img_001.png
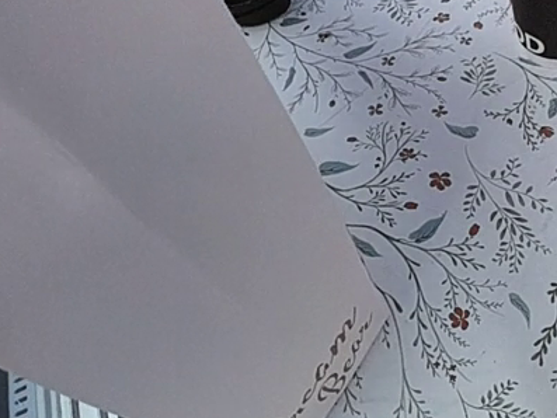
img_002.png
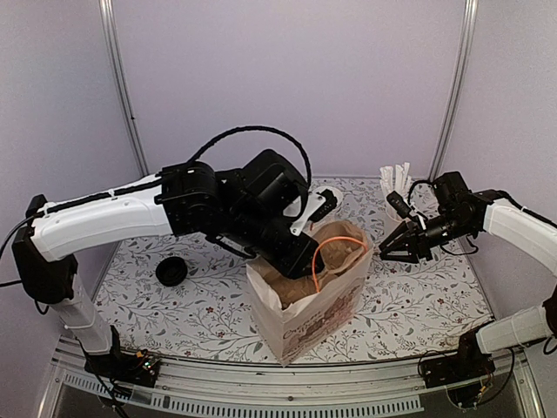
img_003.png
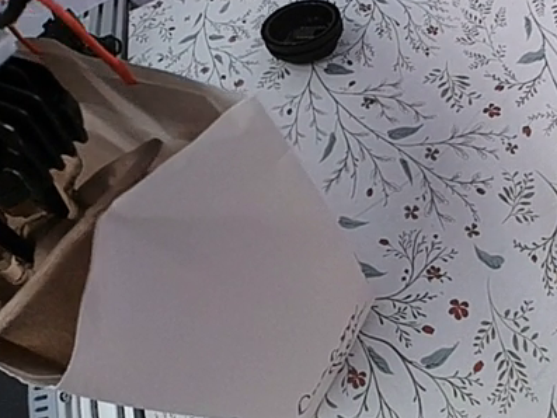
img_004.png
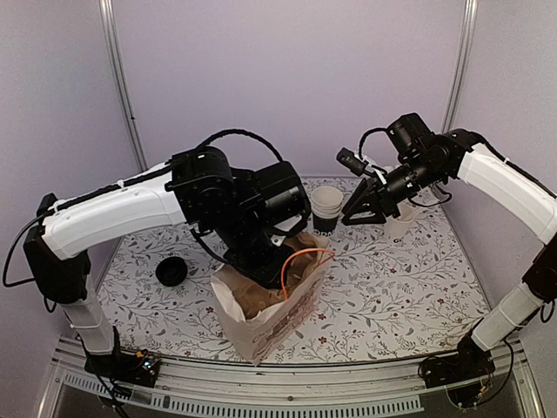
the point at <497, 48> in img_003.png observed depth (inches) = 17.9
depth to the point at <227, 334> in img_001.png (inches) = 7.0
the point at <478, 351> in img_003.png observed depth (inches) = 13.0
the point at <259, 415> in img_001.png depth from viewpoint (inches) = 8.3
